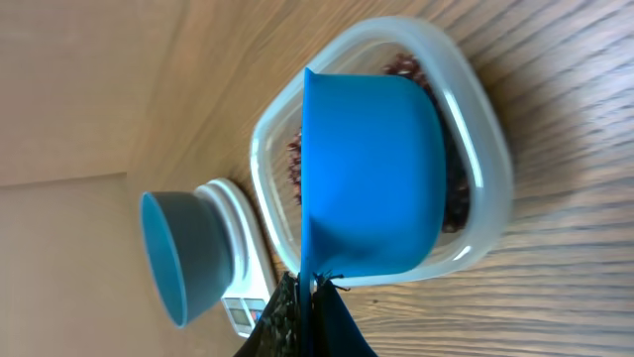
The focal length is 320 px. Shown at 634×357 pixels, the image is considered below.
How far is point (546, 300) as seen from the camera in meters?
0.17

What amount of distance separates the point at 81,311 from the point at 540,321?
46.23 inches

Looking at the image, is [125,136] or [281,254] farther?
[125,136]

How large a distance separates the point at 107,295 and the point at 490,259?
1.15 metres

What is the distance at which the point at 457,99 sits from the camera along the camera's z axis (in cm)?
11.3

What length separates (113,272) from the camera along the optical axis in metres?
1.02

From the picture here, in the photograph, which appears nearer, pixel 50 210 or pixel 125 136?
pixel 125 136

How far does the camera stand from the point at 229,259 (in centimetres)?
37.3

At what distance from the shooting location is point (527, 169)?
6.37 inches

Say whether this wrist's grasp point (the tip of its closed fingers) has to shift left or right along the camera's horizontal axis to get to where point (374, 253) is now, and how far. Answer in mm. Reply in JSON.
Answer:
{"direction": "right", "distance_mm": 20}

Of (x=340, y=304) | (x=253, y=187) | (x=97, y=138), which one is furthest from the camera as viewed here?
(x=97, y=138)

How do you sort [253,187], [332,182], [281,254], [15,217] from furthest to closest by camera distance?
[15,217], [253,187], [281,254], [332,182]

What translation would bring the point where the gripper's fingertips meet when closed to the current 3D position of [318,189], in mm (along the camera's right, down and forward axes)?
(2, -31, 6)

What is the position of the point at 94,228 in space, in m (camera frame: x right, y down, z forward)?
(-0.705, 0.166, 1.023)

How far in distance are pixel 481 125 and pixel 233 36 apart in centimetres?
33.1

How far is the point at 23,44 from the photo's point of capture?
444 millimetres

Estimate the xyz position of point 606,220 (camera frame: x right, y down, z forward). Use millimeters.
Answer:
(130, 19, 141)

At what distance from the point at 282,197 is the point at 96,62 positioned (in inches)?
19.32

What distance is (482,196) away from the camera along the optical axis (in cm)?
11.0

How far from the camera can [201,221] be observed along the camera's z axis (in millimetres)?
352

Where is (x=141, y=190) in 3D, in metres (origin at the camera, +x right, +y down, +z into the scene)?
(-0.497, 0.040, 0.919)

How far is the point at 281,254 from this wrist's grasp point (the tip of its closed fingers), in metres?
0.13

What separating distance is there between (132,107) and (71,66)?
7.21 inches

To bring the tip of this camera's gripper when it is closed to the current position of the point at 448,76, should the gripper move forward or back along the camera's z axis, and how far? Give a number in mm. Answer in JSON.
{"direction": "forward", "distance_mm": 19}

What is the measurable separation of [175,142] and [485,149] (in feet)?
1.90

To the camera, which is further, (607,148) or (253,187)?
(253,187)

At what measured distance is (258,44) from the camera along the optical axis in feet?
1.09
